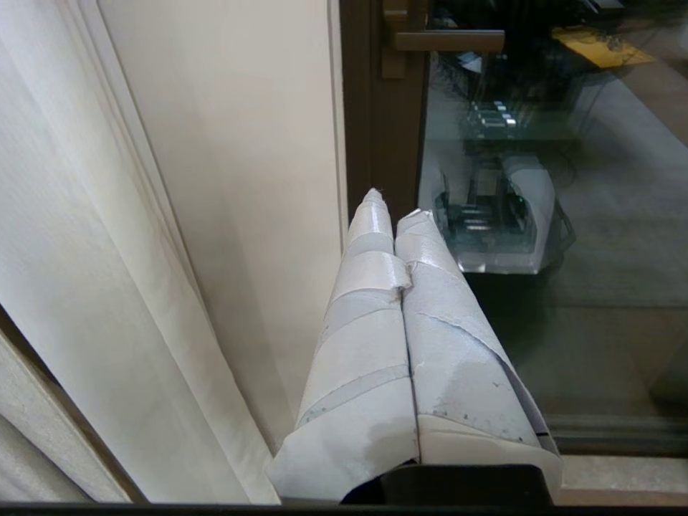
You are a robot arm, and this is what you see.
Measured from the camera, pixel (24, 200) is 39cm away.
From the camera's viewpoint, the farther of pixel (257, 58) and pixel (319, 213) is pixel (319, 213).
Pixel (292, 99) appears at a camera distance of 47cm.
The camera depth at pixel (181, 230) is 59cm.
From the viewpoint of this photo, pixel (579, 462) is 113cm away.
Taking depth into account, pixel (257, 58) and pixel (181, 230) are 25cm apart.
